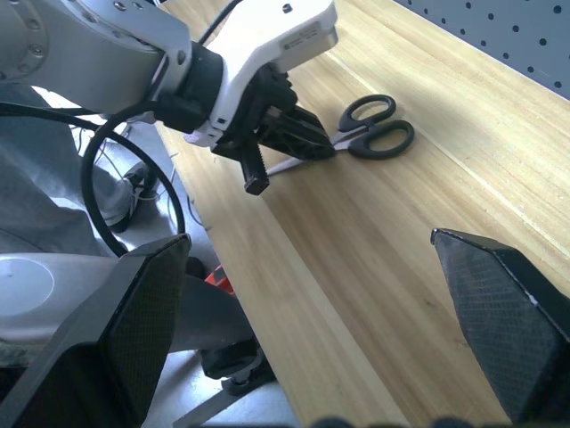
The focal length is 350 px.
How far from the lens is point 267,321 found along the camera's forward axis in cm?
24.0

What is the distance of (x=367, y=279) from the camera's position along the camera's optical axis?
234mm

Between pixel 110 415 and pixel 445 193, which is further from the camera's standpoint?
pixel 445 193

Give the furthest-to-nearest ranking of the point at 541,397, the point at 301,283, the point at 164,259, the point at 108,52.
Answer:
the point at 301,283 → the point at 108,52 → the point at 164,259 → the point at 541,397

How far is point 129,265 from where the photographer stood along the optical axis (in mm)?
78

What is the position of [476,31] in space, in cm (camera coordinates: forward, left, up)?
(30.3, -17.3, 16.0)

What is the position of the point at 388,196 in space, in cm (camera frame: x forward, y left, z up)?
(25.8, -8.0, 1.2)

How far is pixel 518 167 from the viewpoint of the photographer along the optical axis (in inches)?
9.50

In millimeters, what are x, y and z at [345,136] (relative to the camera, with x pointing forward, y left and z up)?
(293, -55, 64)

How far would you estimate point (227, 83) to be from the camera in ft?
0.684

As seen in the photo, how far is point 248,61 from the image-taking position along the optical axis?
20.1 centimetres

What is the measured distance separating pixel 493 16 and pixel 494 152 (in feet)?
0.426

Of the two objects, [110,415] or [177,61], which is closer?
[110,415]

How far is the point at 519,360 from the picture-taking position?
0.067 meters

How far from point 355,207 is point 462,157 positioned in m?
0.087

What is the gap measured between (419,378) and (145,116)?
22.5 centimetres

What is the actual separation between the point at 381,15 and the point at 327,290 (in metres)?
0.299

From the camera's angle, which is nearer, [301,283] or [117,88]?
[117,88]

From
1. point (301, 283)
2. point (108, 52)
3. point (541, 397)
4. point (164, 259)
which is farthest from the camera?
point (301, 283)

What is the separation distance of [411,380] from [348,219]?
11.2cm

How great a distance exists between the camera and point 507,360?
0.071m

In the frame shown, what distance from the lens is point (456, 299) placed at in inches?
3.63

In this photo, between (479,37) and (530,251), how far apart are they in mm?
198
